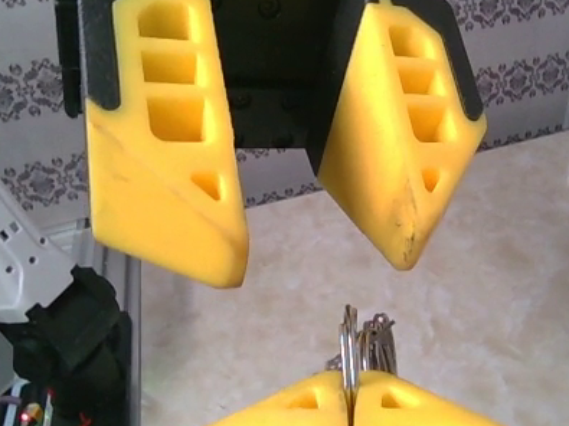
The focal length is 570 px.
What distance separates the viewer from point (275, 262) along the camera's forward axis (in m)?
0.708

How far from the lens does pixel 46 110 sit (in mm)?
744

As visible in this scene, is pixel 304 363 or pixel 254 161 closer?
pixel 304 363

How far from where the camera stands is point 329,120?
162mm

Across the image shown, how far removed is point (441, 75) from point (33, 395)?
59.4 centimetres

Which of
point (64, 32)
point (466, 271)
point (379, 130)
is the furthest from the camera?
point (466, 271)

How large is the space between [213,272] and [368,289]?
55.5cm

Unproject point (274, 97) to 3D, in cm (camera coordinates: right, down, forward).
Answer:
(-0.3, -3.5, 17.2)

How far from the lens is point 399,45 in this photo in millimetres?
138

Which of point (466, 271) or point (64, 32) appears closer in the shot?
point (64, 32)

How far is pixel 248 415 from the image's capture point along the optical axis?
7.9cm

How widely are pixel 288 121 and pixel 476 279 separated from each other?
1.677ft

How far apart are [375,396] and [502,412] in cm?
48.0

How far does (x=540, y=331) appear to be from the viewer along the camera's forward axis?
55.8cm

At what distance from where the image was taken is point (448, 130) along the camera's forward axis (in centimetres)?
12.7

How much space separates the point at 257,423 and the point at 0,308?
0.456 metres

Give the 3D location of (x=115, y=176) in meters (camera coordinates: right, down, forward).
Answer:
(-0.030, -0.007, 0.107)

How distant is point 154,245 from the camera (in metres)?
0.112

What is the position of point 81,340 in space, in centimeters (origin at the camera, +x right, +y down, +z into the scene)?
(-17.0, 10.7, 50.6)

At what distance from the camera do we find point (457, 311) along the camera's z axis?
1.965 feet

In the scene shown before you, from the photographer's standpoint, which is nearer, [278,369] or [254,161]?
[278,369]

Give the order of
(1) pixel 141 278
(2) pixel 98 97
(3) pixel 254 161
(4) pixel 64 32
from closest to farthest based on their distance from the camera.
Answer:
1. (2) pixel 98 97
2. (4) pixel 64 32
3. (1) pixel 141 278
4. (3) pixel 254 161

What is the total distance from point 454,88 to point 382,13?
2.6cm
